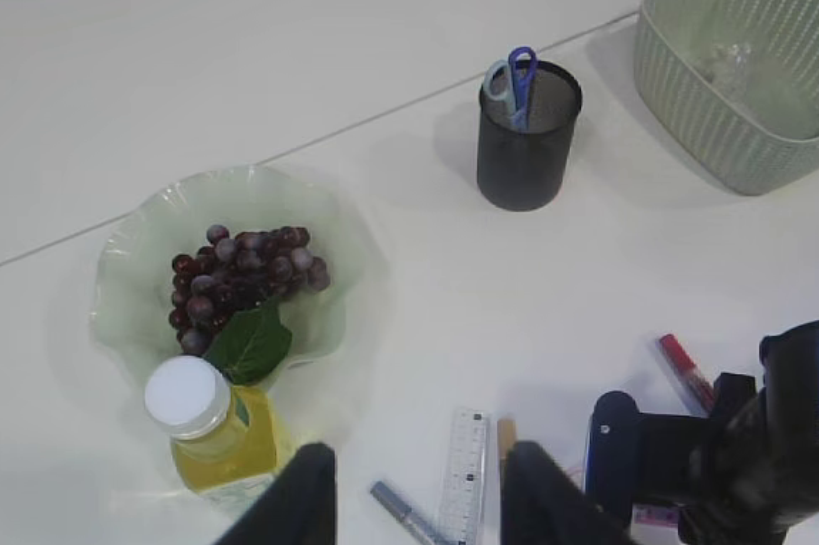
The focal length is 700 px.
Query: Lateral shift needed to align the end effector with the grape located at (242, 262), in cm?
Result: left by 13
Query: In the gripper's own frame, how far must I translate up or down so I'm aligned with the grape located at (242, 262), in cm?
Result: down by 9
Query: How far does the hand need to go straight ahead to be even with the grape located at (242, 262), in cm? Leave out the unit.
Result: 41
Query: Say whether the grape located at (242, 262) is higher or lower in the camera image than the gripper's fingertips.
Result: higher
